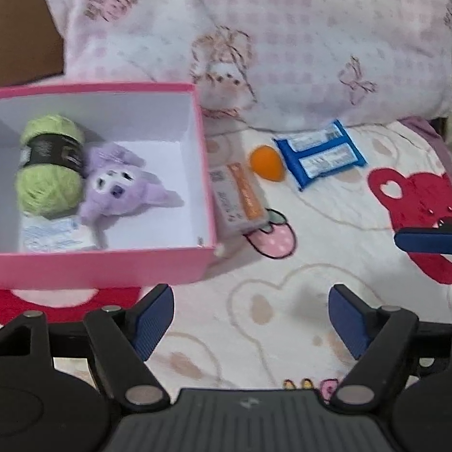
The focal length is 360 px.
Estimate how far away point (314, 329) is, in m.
0.398
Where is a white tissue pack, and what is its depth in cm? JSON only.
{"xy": [56, 238], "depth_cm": 36.0}
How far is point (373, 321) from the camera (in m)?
0.102
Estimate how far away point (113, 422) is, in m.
0.053
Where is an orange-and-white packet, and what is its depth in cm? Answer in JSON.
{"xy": [238, 199], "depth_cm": 43.4}
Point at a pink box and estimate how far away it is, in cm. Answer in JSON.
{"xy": [70, 266], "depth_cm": 29.9}
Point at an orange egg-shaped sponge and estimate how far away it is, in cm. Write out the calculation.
Position in the image: (267, 163)
Opposite edges: (258, 146), (274, 181)
Size in the image = sqrt((274 - 258)^2 + (181 - 146)^2) = 38 px
True size: about 5.2 cm
Depth = focal length * true size / size in the image = 360 * 5.2 / 38 = 49.3 cm
